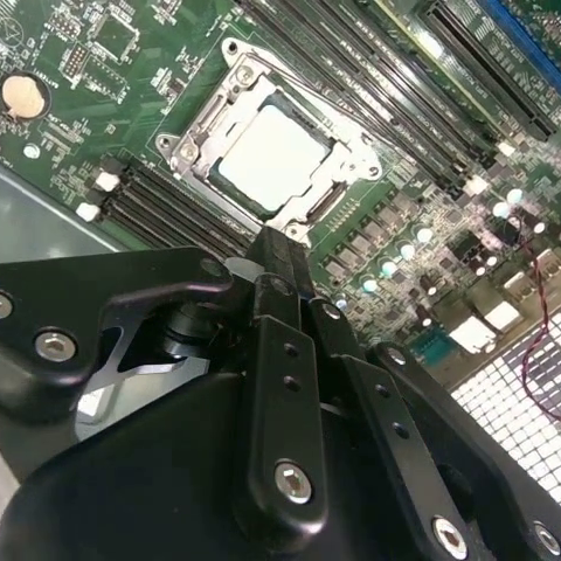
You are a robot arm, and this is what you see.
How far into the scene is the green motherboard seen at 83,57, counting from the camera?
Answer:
22.1 centimetres
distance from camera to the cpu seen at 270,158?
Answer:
23.5 centimetres
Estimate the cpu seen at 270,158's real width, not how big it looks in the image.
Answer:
4.3 centimetres
